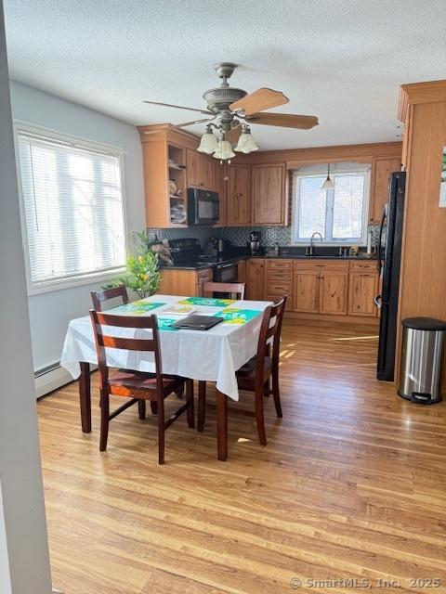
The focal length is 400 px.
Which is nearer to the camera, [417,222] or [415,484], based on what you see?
[415,484]

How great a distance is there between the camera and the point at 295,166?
5.98 meters

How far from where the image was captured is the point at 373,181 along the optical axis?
5.55 m

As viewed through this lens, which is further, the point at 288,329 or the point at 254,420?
the point at 288,329

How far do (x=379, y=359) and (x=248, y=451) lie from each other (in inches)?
68.9

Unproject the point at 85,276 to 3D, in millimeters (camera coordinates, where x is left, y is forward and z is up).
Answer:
(1333, 3887, 202)

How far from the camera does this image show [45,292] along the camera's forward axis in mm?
3432

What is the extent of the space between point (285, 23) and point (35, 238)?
2419 millimetres

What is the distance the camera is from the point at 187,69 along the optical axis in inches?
110

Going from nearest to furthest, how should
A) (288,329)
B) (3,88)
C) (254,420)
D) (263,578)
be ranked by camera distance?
(3,88)
(263,578)
(254,420)
(288,329)

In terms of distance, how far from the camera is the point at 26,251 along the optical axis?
322 cm

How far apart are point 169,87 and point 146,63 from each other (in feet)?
1.64

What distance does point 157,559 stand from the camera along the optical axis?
5.61 ft

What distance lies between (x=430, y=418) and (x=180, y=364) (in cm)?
193

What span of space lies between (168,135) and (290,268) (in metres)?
2.54

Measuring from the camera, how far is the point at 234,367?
7.55 ft

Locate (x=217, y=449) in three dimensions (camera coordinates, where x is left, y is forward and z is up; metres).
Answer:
(0.03, 2.44, -0.93)

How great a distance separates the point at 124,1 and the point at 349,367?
3422mm

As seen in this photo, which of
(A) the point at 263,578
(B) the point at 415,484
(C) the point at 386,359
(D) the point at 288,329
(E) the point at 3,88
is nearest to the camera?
(E) the point at 3,88

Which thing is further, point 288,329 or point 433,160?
point 288,329

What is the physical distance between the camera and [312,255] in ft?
19.8

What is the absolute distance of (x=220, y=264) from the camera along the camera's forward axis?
525 cm

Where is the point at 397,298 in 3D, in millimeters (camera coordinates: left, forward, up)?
(-1519, 3506, -12)
